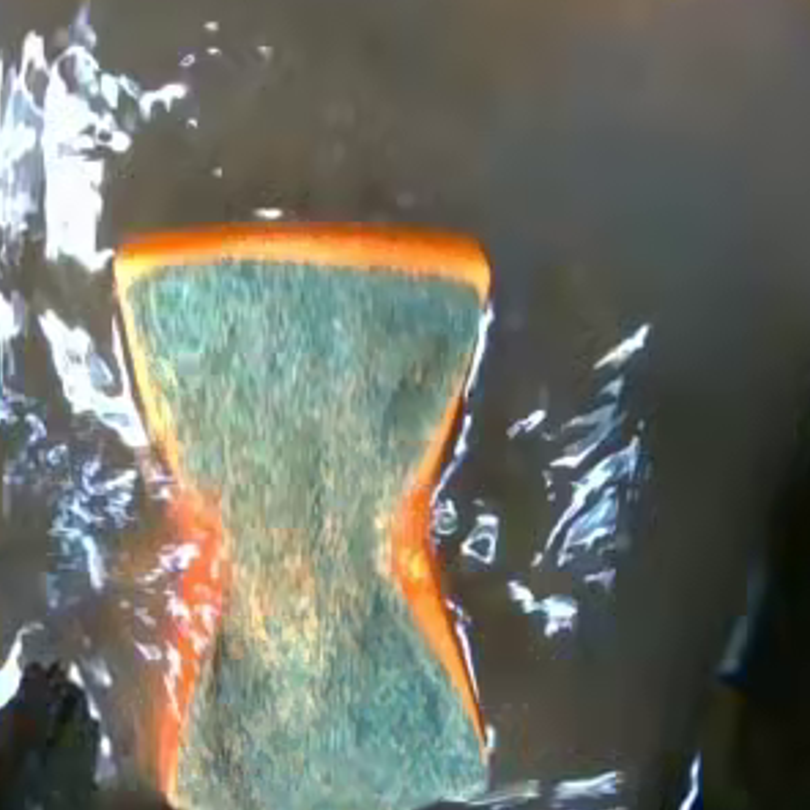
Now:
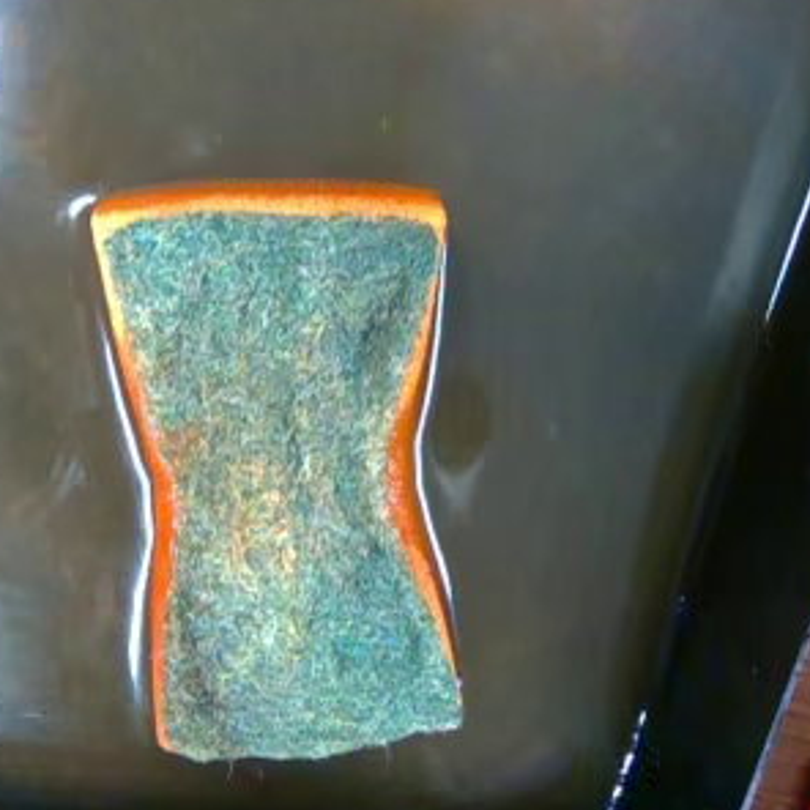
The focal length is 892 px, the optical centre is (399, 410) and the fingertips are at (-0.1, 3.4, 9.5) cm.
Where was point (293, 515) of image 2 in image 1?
[315, 580]
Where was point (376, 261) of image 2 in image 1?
[414, 320]
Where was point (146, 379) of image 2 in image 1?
[170, 432]
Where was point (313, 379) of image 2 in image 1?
[340, 438]
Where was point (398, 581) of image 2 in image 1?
[405, 636]
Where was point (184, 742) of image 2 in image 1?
[196, 801]
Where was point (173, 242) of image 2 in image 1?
[200, 291]
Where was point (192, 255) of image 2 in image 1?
[220, 306]
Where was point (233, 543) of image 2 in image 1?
[251, 608]
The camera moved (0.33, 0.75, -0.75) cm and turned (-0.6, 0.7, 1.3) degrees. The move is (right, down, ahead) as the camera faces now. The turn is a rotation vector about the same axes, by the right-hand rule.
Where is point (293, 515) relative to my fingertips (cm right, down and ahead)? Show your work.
Match in image 1: (315, 580)
Lens distortion: small
With the camera's turn undone = (315, 580) rotated by (0.6, -0.7, -1.3) degrees = (308, 573)
Disparity in y = 573 - 515 = 58 px
Pixels from centre = 573 - 410 = 163 px
Depth = (focal length * move down - pixels from centre * move ahead) / disparity = (892 * 0.75 - 163 * (-0.75)) / 58 = (669 - (-122.25)) / 58 = 791.25 / 58 = 13.6 cm
Right of the camera = (x - centre x) * depth / focal length = (293 - 399) * 13.6 / 892 = -1.6 cm
Down from the camera = (y - centre y) * depth / focal length = (515 - 410) * 13.6 / 892 = 1.6 cm
Offset = (right, down, depth) - fingertips = (-1.6, 1.6, 13.6) - (-0.1, 3.4, 9.5) = (-1.5, -1.8, 4.1) cm
Would closing now pinch that exact spot? no
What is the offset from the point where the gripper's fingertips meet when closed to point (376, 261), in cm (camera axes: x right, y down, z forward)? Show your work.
Match in image 1: (414, 320)
Lens distortion: small
With the camera's turn undone = (414, 320) rotated by (0.6, -0.7, -1.3) degrees = (401, 310)
Disparity in y = 310 - 261 = 49 px
Pixels from centre = 310 - 410 = -100 px
Depth = (focal length * move down - pixels from centre * move ahead) / disparity = (892 * 0.75 - (-100) * (-0.75)) / 49 = (669 - 75) / 49 = 594 / 49 = 12.1 cm
Right of the camera = (x - centre x) * depth / focal length = (376 - 399) * 12.1 / 892 = -0.3 cm
Down from the camera = (y - centre y) * depth / focal length = (261 - 410) * 12.1 / 892 = -2.0 cm
Offset = (right, down, depth) - fingertips = (-0.3, -2.0, 12.1) - (-0.1, 3.4, 9.5) = (-0.2, -5.4, 2.6) cm
Would closing now pinch that exact spot? no
